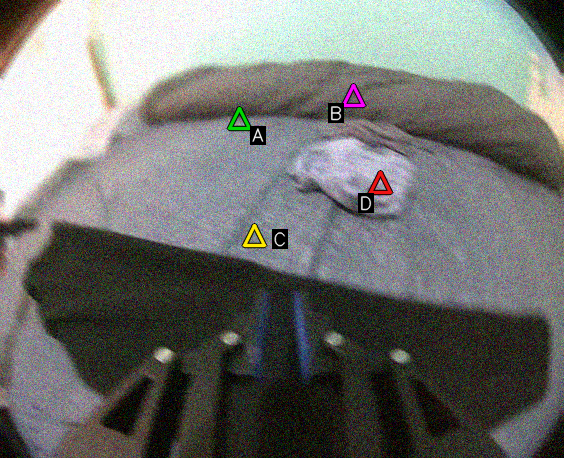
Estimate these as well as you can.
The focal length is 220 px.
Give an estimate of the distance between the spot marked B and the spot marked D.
41.6 cm
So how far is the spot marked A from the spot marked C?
55.2 cm
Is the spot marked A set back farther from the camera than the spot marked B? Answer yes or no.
yes
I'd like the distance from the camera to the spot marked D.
26.2 cm
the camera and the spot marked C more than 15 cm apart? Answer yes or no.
yes
